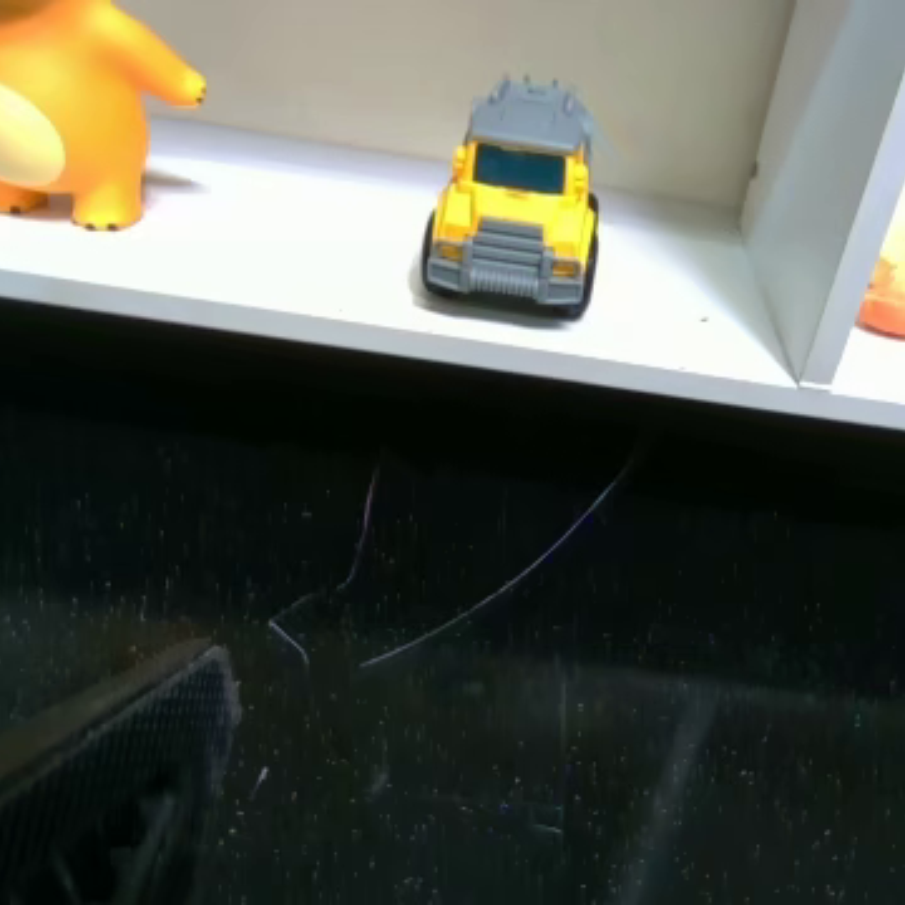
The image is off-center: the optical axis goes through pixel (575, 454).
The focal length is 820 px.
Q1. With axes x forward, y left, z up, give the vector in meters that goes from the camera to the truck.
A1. [0.279, 0.022, 0.078]

